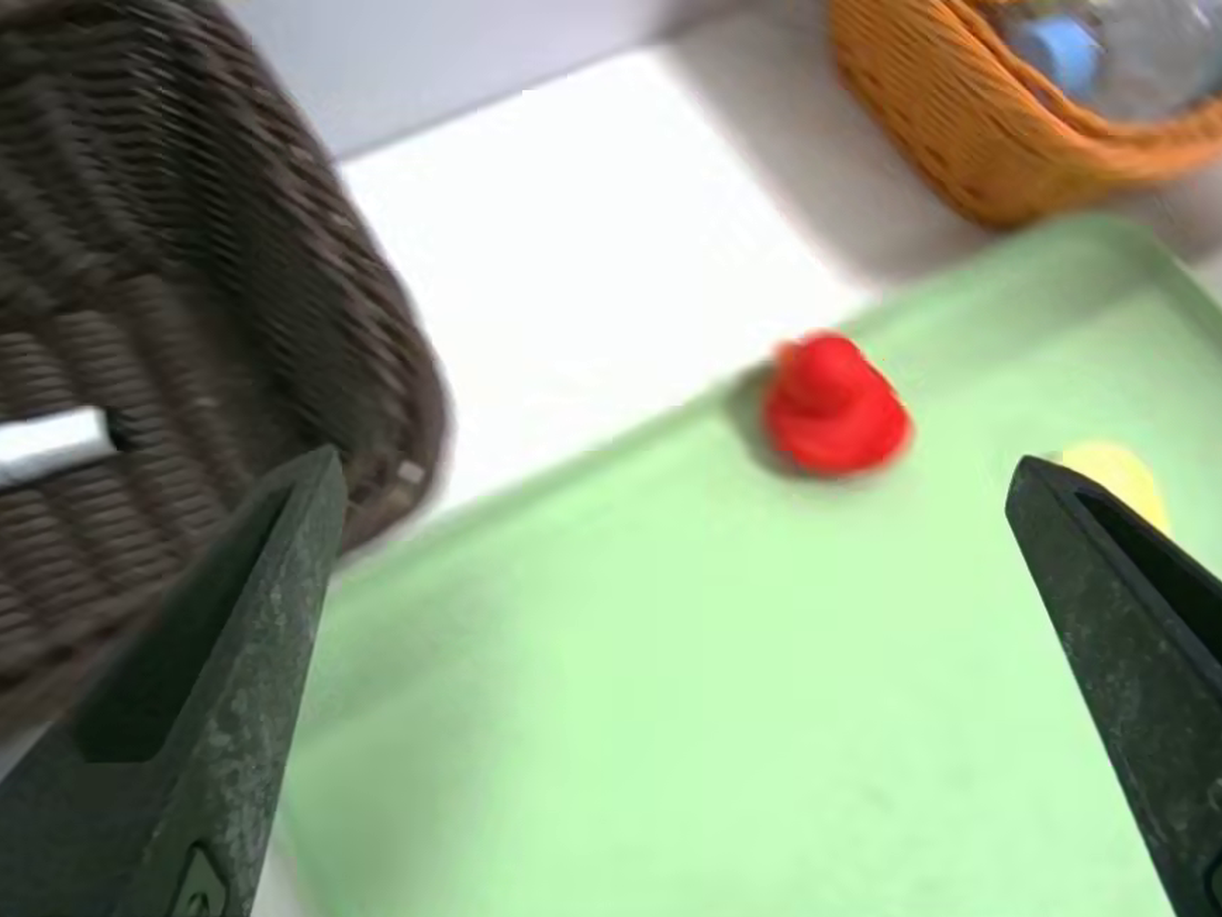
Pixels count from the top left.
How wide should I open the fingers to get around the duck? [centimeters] 4.5
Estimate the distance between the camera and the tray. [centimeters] 27.9
